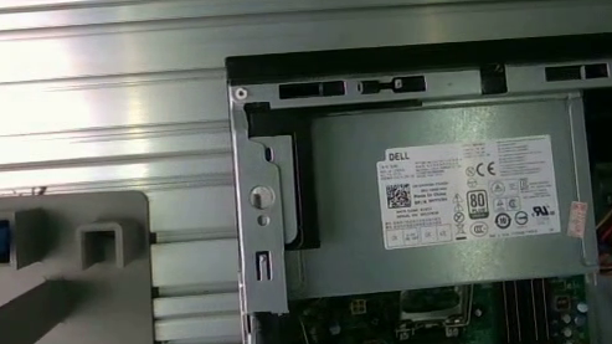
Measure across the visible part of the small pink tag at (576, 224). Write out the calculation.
Actual size ≈ 1.6 cm
Endpoints: (575, 238), (580, 201)
Size in pixels = √((580 − 575)² + (238 − 201)²) = 37 px
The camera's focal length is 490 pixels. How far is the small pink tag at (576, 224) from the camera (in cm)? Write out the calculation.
Distance from the camera = focal length × actual size ÷ size in pixels = 490 × 1.6 ÷ 37 = 21.2 cm
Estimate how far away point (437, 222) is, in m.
0.209
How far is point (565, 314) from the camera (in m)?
0.342
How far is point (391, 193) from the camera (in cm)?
20.8
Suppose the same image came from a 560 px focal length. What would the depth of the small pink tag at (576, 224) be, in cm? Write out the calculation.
Distance from the camera = focal length × actual size ÷ size in pixels = 560 × 1.6 ÷ 37 = 24.2 cm
